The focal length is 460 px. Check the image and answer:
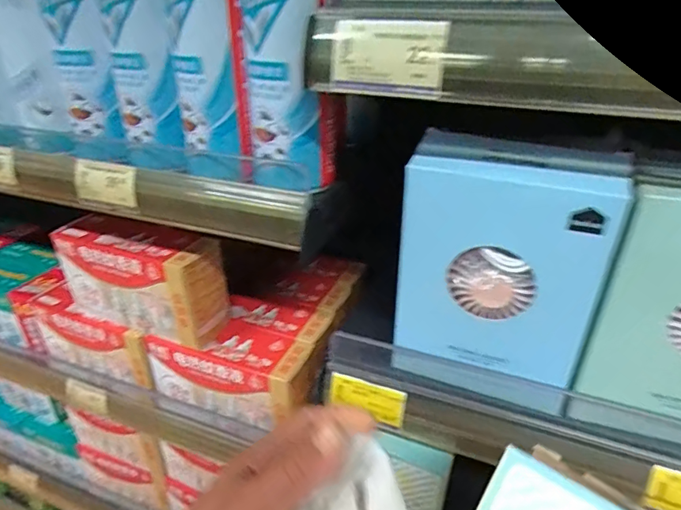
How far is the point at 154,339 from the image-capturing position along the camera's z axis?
20.01 inches

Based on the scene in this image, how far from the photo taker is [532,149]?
0.309 metres

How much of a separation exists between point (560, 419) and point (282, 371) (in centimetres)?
25.5

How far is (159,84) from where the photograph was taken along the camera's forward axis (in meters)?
0.363

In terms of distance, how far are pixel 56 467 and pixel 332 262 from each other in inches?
23.07

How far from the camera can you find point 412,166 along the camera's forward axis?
0.309 meters

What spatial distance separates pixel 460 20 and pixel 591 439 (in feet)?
1.026

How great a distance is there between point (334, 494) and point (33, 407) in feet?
2.362

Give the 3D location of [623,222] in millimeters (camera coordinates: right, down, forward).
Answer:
(168, -19, 273)

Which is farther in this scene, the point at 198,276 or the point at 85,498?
the point at 85,498

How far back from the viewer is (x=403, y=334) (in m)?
0.379

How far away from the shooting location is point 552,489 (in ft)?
0.767

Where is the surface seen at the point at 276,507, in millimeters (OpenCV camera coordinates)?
(-34, 135, 247)

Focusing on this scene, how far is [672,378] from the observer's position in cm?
31.4

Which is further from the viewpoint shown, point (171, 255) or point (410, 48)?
point (171, 255)

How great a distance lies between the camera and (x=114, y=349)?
1.780 ft

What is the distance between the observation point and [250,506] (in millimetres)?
244

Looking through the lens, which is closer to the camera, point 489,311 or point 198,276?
point 489,311

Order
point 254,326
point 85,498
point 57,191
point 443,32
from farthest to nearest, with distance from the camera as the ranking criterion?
point 85,498
point 254,326
point 57,191
point 443,32

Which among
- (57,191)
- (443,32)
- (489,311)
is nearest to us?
(443,32)

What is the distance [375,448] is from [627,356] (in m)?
0.193

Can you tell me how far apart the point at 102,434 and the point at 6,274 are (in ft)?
0.876

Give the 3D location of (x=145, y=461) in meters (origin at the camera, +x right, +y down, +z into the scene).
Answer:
(-0.276, 0.292, 0.653)
